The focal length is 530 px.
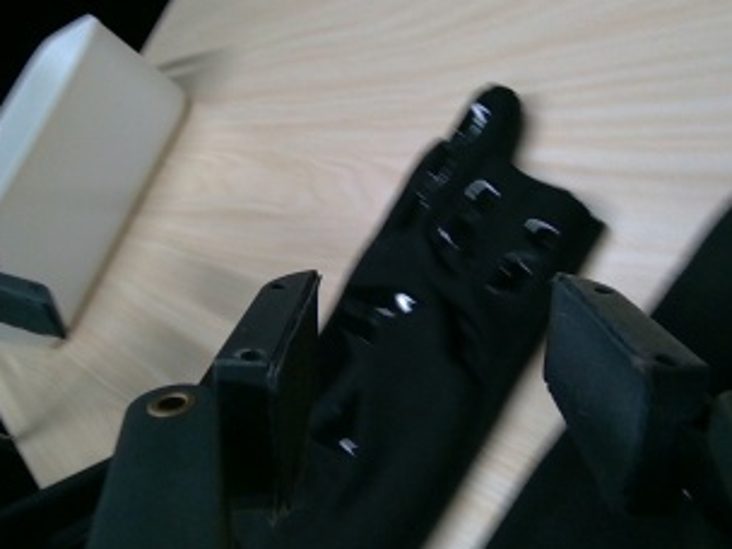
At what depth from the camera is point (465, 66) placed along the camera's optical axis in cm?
25.9

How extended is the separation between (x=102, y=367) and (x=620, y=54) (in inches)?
14.90

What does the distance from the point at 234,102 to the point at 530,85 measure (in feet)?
0.89

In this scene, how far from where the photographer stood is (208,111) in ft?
1.49

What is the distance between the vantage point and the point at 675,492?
71mm

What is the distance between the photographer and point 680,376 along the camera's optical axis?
0.215 ft

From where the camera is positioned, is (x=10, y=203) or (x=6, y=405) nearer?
(x=10, y=203)

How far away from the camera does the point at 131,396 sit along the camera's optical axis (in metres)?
0.34

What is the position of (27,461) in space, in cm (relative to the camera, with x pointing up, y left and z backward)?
(-14.3, 25.8, -40.6)

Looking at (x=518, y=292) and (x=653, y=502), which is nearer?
(x=653, y=502)

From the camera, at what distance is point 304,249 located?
11.21 inches

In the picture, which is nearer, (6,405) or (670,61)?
(670,61)

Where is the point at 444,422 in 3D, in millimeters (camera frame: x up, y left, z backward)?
(-49, -26, -174)

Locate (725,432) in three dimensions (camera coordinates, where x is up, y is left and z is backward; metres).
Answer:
(-0.019, -0.043, -0.061)

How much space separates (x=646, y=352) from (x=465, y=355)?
4.51 inches

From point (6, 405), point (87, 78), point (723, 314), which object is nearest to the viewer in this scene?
point (723, 314)

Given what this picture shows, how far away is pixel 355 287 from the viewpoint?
23.4cm

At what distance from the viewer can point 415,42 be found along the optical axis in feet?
0.97

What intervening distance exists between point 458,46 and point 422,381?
0.589 feet

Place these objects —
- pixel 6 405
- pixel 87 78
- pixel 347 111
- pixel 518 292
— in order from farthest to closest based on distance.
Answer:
1. pixel 6 405
2. pixel 87 78
3. pixel 347 111
4. pixel 518 292

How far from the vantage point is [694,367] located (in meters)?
0.07

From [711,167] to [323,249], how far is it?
0.570ft

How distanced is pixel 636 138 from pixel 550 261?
57 mm
